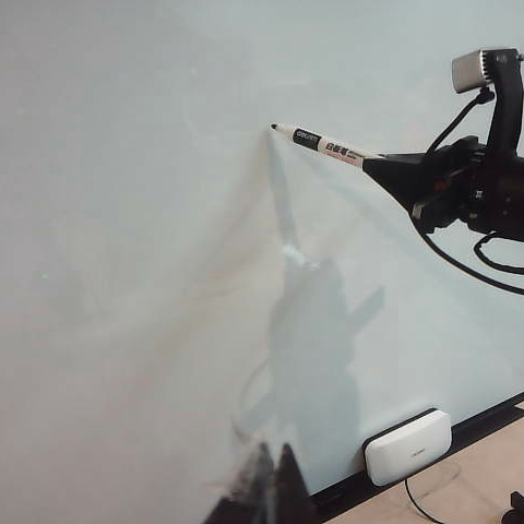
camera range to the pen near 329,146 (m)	0.439
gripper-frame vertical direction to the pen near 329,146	down
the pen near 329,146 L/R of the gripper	right
